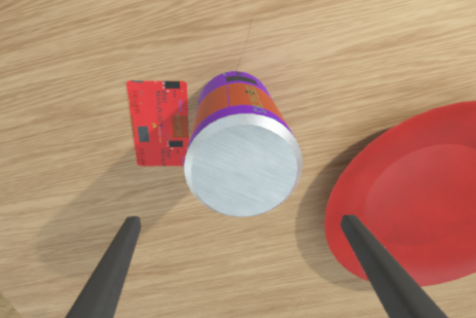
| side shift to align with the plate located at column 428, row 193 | 21.3 centimetres to the right. |
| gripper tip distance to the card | 18.0 centimetres. |
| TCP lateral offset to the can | 0.3 centimetres to the right. |
